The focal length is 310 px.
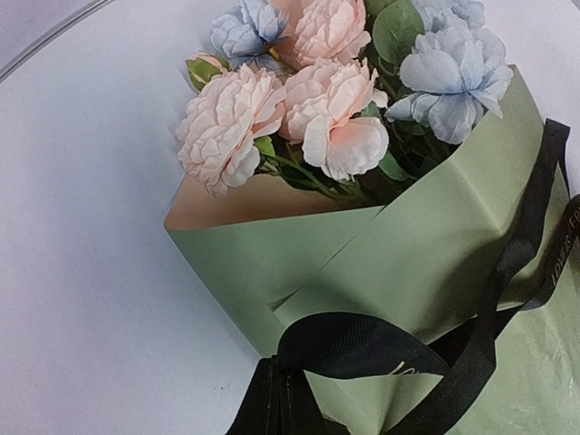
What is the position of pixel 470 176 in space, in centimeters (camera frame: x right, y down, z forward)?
(9.6, -1.8, 13.7)

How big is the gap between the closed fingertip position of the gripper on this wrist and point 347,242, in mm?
64

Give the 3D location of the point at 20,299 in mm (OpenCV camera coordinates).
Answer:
(-202, 68, 172)

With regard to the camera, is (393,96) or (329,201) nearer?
(393,96)

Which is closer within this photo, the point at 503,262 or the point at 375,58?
the point at 503,262

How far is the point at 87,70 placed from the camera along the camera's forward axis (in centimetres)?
20.9

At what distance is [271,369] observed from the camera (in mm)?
82

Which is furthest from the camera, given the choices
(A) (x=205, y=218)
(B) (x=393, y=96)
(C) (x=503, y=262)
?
(A) (x=205, y=218)

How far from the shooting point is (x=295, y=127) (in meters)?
0.146

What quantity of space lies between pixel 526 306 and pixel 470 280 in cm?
5.1

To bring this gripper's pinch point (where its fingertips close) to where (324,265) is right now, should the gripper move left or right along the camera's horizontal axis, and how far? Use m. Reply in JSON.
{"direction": "right", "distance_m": 0.019}

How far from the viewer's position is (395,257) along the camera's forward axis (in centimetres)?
13.5

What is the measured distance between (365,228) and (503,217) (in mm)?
82

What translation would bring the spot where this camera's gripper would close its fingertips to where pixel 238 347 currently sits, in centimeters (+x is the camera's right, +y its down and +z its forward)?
(-2.7, 3.1, 8.1)

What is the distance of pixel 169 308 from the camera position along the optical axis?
0.178 m

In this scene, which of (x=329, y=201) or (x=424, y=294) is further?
(x=329, y=201)

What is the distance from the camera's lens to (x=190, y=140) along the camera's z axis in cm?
15.4

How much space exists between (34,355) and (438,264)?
281 millimetres

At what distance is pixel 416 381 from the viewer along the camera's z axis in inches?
5.05

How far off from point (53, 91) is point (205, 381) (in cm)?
26.3

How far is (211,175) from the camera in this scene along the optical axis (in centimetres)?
16.2

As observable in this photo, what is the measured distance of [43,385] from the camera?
6.32 inches

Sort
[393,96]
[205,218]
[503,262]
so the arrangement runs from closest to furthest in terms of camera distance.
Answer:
[503,262] → [393,96] → [205,218]

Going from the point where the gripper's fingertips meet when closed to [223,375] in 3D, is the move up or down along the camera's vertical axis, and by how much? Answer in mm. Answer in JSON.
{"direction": "down", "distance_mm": 50}

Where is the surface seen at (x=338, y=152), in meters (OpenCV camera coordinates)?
(0.027, -0.029, 0.147)

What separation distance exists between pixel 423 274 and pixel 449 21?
161 mm

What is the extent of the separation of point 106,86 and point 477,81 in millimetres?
258
